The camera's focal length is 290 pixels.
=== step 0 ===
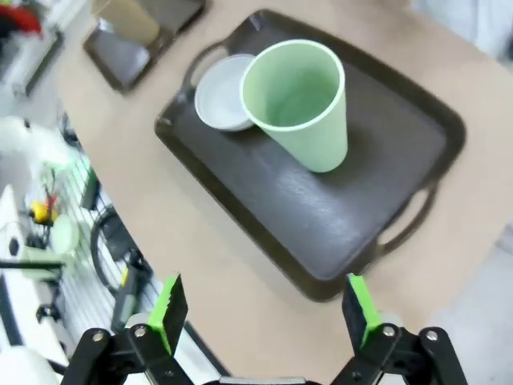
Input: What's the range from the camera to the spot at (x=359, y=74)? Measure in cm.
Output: 37 cm from the camera.
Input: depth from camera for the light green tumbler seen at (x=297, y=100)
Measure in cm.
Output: Around 30 cm.
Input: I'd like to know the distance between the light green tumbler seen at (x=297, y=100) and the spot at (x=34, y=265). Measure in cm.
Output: roughly 70 cm
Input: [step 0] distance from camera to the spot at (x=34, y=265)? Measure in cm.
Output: 55 cm or so.
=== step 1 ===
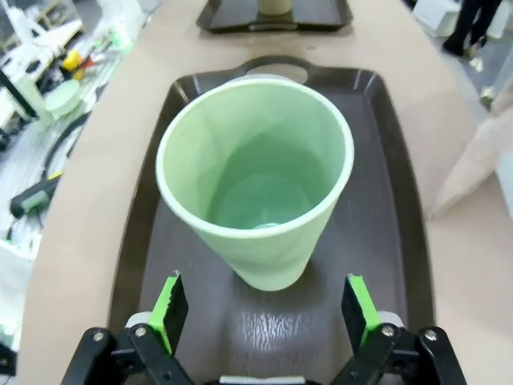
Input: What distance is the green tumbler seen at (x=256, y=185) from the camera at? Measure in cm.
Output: It's about 20 cm away.
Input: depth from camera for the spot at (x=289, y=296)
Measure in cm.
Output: 25 cm or so.
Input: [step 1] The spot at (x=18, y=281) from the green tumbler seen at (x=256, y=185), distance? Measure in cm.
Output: About 50 cm.
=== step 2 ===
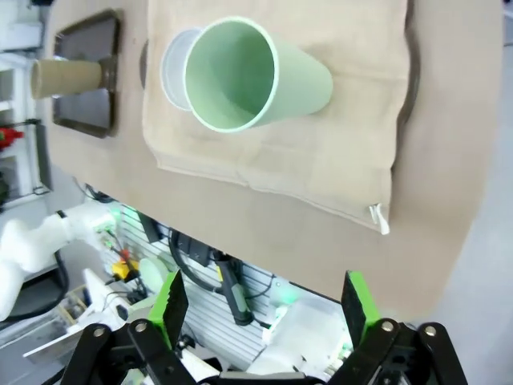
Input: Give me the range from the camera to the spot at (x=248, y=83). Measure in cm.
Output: Approximately 28 cm.
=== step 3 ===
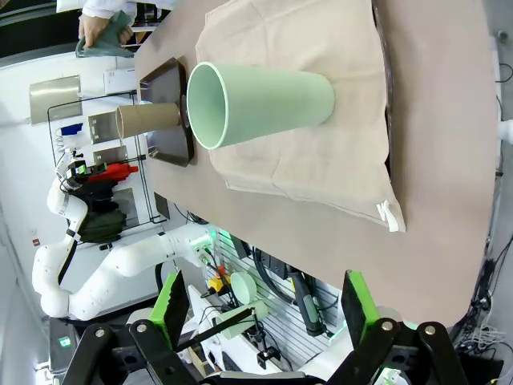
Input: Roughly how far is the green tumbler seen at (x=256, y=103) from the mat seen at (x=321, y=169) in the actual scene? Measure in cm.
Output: It comes to 15 cm.
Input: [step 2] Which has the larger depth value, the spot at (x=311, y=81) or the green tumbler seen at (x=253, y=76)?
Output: The green tumbler seen at (x=253, y=76) is farther.
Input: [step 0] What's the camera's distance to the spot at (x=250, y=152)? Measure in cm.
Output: The spot at (x=250, y=152) sits about 40 cm away.
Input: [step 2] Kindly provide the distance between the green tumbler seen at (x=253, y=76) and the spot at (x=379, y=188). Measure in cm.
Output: About 18 cm apart.
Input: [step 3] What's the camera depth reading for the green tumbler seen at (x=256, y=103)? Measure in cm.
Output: Roughly 26 cm from the viewpoint.
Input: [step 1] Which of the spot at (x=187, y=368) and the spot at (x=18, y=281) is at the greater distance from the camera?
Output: Looks like the spot at (x=18, y=281).
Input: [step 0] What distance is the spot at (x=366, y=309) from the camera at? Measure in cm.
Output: 10 cm or so.
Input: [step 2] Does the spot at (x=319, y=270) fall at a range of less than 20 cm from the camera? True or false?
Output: false
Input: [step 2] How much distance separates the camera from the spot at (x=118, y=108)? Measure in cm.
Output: The camera is 54 cm from the spot at (x=118, y=108).
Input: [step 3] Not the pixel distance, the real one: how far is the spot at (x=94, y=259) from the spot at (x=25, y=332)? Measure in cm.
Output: approx 160 cm
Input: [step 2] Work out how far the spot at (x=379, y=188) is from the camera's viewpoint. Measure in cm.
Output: Roughly 30 cm from the viewpoint.
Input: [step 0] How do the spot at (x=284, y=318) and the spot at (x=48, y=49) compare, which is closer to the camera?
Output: It's the spot at (x=284, y=318).
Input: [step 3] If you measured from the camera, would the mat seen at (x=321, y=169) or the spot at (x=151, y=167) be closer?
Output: the mat seen at (x=321, y=169)
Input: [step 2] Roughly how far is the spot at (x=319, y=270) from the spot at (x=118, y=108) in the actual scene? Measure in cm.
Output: About 50 cm.
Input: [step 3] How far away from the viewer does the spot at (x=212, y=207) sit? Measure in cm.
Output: The depth is 72 cm.
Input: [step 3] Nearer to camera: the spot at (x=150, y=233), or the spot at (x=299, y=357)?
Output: The spot at (x=299, y=357) is nearer the lens.
